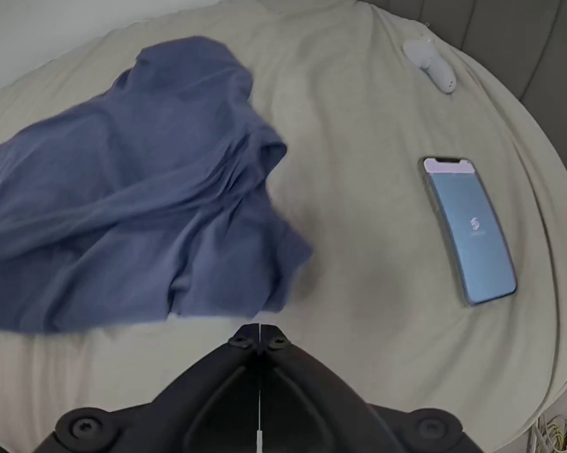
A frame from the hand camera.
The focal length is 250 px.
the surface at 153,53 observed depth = 248 millimeters
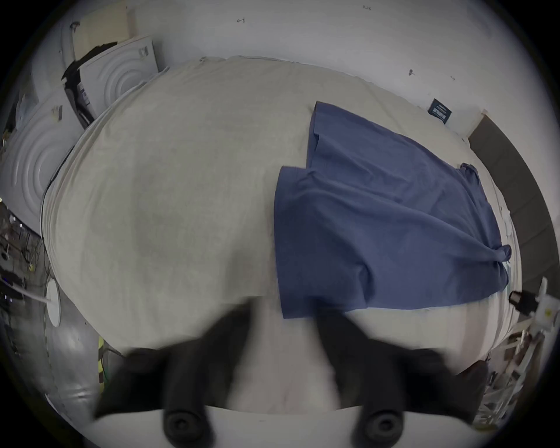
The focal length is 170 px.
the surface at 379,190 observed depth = 191 millimeters
